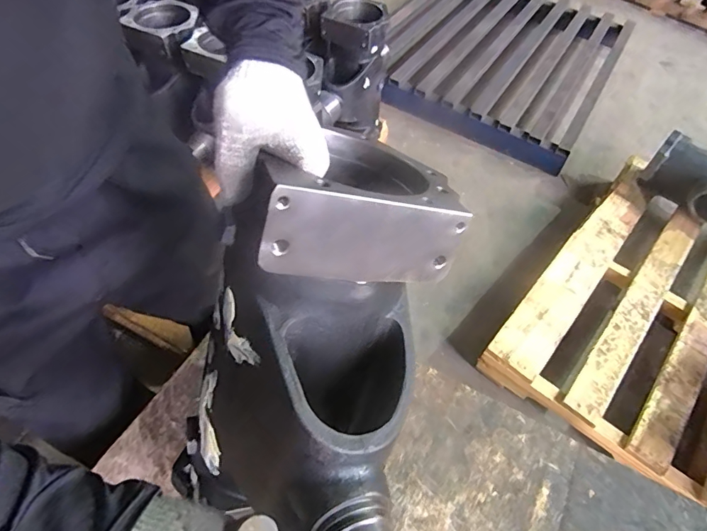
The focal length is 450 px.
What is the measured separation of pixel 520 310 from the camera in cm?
121.1

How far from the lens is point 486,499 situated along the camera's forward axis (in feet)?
1.957

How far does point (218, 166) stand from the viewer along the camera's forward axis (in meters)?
0.319

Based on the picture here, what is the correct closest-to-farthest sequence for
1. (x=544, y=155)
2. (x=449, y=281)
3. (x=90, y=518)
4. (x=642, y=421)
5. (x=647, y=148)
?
(x=90, y=518), (x=642, y=421), (x=449, y=281), (x=544, y=155), (x=647, y=148)

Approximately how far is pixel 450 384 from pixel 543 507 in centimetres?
20.3

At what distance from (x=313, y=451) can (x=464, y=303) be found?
3.839 feet

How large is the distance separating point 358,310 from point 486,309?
107.2cm

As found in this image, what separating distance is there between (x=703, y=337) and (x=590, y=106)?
1.070m

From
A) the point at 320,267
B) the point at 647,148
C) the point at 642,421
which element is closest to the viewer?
the point at 320,267

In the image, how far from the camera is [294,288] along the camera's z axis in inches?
13.91

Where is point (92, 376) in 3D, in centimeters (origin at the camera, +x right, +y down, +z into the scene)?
(-35.7, 15.3, 65.6)

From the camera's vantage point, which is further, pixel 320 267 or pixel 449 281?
pixel 449 281

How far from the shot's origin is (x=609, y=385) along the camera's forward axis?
106.9cm

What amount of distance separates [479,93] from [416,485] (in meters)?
1.648

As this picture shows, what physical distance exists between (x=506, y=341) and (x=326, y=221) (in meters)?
0.972

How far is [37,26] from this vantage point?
0.953ft

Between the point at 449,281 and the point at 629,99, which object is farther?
the point at 629,99

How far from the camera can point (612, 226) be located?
1358 mm

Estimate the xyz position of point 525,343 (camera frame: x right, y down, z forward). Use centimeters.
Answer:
(45.3, 20.4, 115.2)

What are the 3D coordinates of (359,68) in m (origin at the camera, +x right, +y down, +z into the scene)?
(0.020, -0.601, 1.383)

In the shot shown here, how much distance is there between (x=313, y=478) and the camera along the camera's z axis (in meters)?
0.323

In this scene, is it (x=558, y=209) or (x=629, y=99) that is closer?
(x=558, y=209)

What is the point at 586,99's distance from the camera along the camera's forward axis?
1787 mm
